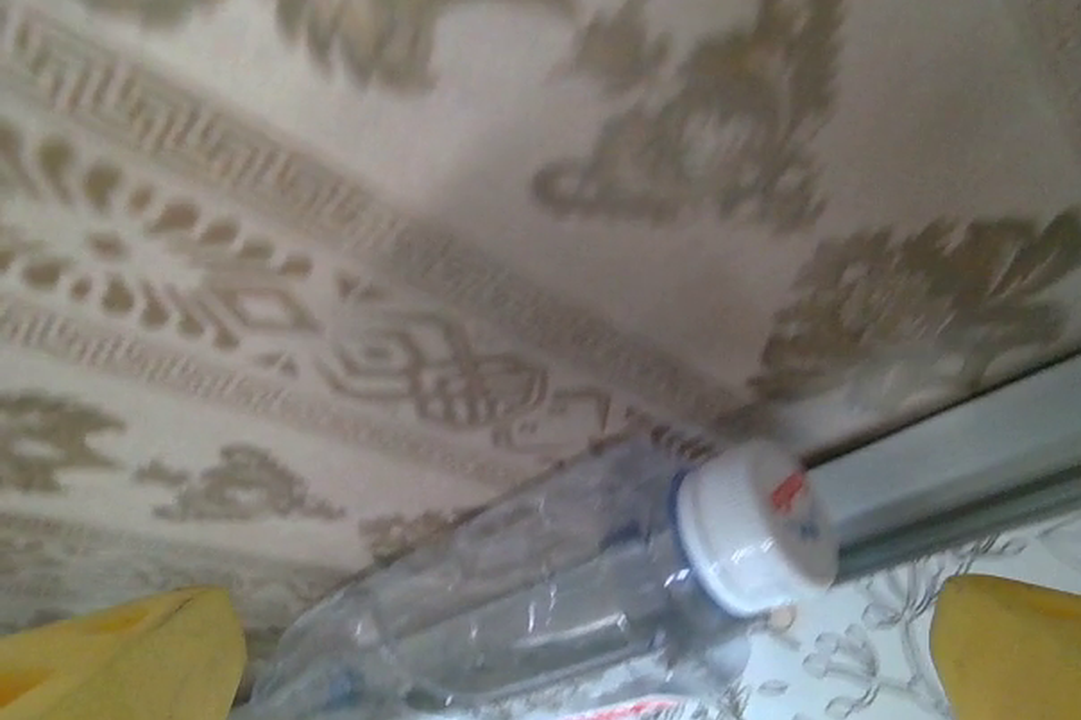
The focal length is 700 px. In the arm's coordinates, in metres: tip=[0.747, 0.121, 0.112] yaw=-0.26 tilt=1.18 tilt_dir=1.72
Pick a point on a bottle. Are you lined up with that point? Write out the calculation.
Bottle: pixel (521, 618)
Spot straight below the gripper: (867, 670)
Error right in the picture ≈ -0.065 m
Error up in the picture ≈ 0.016 m
Picture right, in the arm's axes = (cos(yaw), sin(yaw)) = (cos(-0.26), sin(-0.26)) = (0.966, -0.257)
Picture up, in the arm's axes = (-sin(yaw), cos(yaw)) = (0.257, 0.966)
Move = error right × picture right + error up × picture up = -0.065 × (0.966, -0.257) + 0.016 × (0.257, 0.966) = (-0.059, 0.032) m
Goal = tip + move = (0.747, 0.121) + (-0.059, 0.032) = (0.688, 0.153) m
Distance to move = √((-0.059)² + 0.032²) = 0.067 m
Lined up (within 0.02 m)? 0.067 ≥ 0.02, so no
